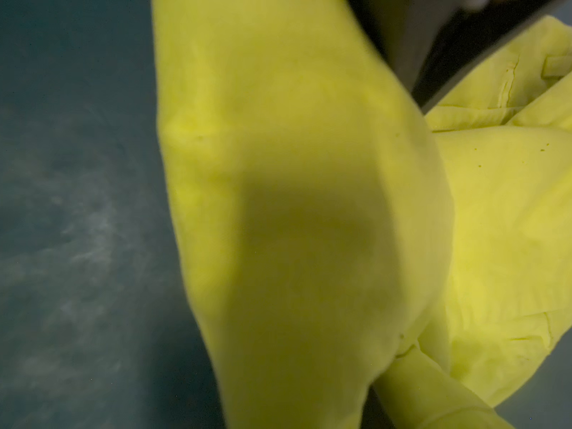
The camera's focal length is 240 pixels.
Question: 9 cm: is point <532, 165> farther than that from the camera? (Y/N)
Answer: Y.

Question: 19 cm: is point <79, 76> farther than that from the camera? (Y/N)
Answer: N.

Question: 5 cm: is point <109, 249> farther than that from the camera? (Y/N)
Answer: Y.

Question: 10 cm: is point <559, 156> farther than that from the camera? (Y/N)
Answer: Y.

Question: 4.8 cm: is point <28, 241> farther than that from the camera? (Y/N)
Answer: Y.

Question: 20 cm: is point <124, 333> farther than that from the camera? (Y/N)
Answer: N.

